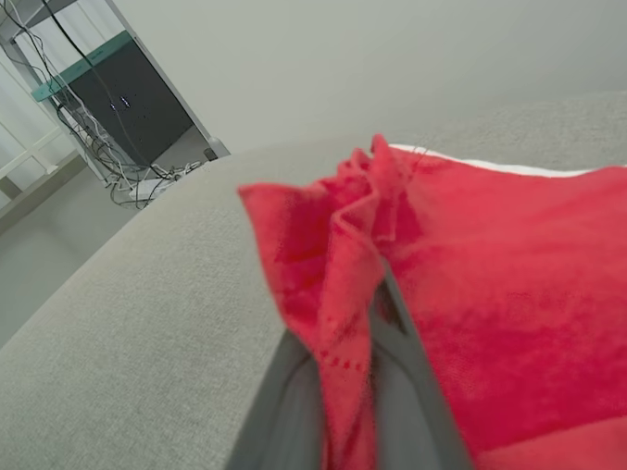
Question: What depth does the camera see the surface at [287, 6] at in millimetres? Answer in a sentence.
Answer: I'd say 747 mm.

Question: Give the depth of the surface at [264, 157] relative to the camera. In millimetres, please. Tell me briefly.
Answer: Estimated at 519 mm.

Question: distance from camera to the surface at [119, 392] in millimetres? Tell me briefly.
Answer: Depth: 294 mm.

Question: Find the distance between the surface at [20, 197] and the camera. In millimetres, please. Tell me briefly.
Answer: About 2751 mm.

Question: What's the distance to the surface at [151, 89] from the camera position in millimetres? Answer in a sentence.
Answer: Its depth is about 2114 mm.

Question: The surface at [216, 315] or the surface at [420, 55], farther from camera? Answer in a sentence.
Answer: That would be the surface at [420, 55].

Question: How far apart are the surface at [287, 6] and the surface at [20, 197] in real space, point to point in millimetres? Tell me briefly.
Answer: Around 2592 mm, point to point.

